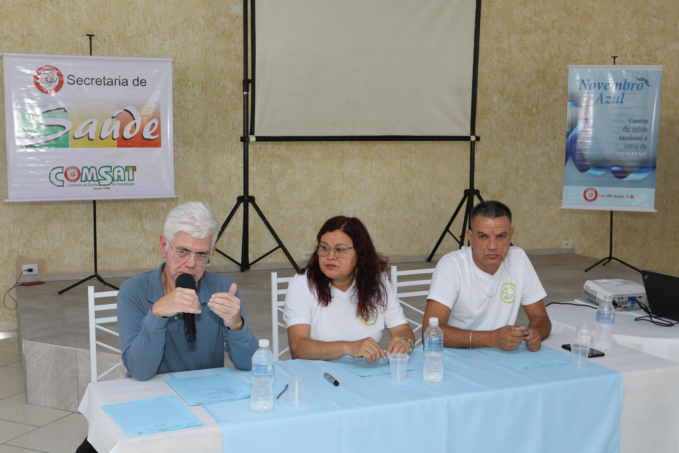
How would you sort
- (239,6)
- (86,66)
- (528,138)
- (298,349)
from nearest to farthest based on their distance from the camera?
(298,349) < (86,66) < (239,6) < (528,138)

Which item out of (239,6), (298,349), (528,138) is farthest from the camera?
(528,138)

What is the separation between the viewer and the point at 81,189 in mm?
4602

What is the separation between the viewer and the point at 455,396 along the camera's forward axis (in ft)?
5.71

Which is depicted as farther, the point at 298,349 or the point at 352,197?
the point at 352,197

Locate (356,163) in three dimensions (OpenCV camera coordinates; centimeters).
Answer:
(16, -60, 597)

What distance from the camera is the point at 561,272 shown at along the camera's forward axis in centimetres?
574

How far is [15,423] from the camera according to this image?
3.11 m

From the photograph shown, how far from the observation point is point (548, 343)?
7.61ft

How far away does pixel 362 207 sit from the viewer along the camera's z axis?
6.04 metres

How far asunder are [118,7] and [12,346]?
277 cm

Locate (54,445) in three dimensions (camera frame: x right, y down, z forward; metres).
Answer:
(-1.33, 1.02, 2.90)

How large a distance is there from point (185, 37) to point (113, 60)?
0.89 m

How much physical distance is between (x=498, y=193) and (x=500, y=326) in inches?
165

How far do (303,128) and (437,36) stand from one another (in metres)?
1.58

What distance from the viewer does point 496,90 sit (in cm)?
636

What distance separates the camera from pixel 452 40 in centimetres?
595

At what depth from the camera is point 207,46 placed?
17.6ft

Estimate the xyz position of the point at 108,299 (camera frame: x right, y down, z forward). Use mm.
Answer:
(-1669, 527, 4500)

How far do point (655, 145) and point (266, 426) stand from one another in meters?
5.27

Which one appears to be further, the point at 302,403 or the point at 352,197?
the point at 352,197

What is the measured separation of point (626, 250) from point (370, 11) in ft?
13.0

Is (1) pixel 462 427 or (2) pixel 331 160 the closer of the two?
(1) pixel 462 427
